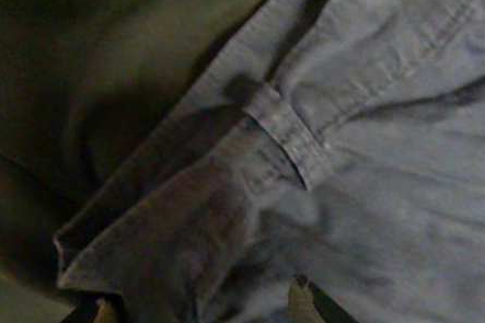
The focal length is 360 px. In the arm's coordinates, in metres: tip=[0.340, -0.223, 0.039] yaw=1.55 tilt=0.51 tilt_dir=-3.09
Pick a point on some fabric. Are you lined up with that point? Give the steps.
Fabric: pixel (354, 145)
Going straight down, the gripper lands at: (207, 293)
Offset right in the image ≈ 0.049 m
Offset up in the image ≈ 0.048 m
Image right, in the arm's axes = (cos(yaw), sin(yaw)) = (cos(1.55), sin(1.55)) = (0.021, 1.000)
Image up, in the arm's axes = (-sin(yaw), cos(yaw)) = (-1.000, 0.021)
Move = offset right × image right + offset up × image up = 0.049 × (0.021, 1.000) + 0.048 × (-1.000, 0.021) = (-0.047, 0.050) m
Target = tip + move = (0.340, -0.223) + (-0.047, 0.050) = (0.293, -0.173) m
Distance to move = √((-0.047)² + 0.050²) = 0.069 m
Lined up (within 0.02 m)? 0.069 ≥ 0.02, so no
